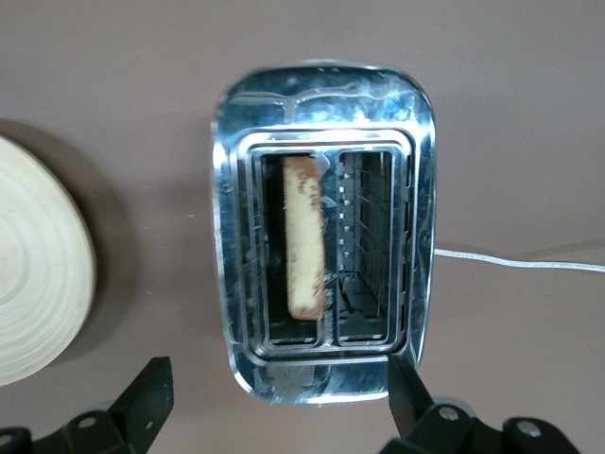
Is the plate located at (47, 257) left or right of the robot hand? -> left
Would the plate remain out ahead of the end effector after it moves 40 centimeters forward? True or false? -> false
